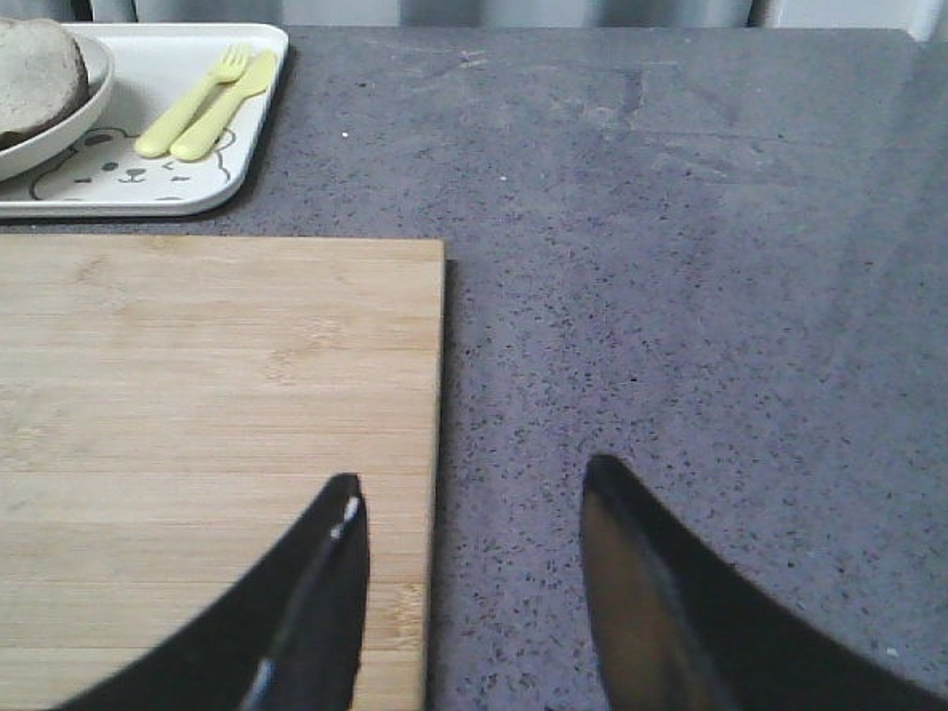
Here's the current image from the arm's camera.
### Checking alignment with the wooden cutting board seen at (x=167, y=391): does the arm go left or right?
Left

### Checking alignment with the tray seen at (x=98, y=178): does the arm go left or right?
Left

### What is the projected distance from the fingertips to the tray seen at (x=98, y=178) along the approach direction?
0.378 m

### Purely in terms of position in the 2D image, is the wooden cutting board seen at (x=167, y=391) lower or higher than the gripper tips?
Higher

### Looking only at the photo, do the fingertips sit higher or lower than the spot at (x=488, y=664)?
Higher

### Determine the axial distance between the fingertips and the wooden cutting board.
0.197 m

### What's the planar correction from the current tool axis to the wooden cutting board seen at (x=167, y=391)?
Left: 0.128 m; down: 0.077 m

